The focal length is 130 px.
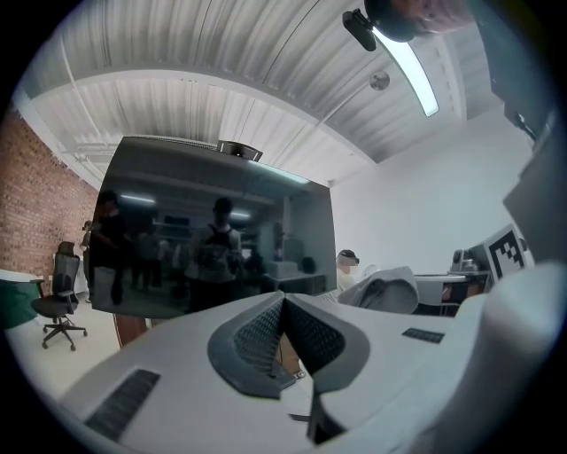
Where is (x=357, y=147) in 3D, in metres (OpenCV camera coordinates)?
(1.239, -1.304, 1.891)

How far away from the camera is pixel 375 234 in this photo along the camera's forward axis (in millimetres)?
2198

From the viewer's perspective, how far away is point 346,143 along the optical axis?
1834mm

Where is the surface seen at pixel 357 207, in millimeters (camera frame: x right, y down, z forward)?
(1553, -362, 2590)

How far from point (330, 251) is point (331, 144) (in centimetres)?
206.9

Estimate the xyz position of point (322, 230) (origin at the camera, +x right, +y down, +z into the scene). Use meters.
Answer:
(0.259, 0.039, 0.860)

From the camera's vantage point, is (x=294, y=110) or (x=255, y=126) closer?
(x=294, y=110)

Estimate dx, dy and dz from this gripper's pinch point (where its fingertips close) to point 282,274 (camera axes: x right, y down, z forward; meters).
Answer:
(-0.016, 0.196, 0.538)

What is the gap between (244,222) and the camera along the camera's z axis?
0.598 m

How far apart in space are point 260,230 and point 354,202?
8.717 feet

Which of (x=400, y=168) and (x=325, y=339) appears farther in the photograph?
(x=400, y=168)

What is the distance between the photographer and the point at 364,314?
0.209 ft

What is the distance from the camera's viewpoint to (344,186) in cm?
294.0

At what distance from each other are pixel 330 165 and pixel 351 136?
2.711 feet

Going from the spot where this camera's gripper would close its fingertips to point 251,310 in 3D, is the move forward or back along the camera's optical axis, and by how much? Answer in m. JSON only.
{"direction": "back", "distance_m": 0.034}

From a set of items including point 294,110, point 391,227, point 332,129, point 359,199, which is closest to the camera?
point 294,110

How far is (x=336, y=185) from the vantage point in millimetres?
3150

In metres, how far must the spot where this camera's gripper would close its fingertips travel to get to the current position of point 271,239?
0.548

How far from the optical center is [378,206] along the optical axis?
2.193 meters

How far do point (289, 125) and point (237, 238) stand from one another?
6.432ft

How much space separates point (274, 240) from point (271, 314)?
578 mm

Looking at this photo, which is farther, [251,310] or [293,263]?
[293,263]

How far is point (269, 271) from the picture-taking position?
24.25 inches

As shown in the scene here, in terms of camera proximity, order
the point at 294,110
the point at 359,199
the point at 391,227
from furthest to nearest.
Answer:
1. the point at 359,199
2. the point at 391,227
3. the point at 294,110

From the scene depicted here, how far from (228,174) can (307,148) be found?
2.092 m

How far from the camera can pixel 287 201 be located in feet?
2.452

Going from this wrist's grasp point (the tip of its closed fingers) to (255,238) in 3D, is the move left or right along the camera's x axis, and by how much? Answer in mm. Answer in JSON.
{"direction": "left", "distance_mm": 139}
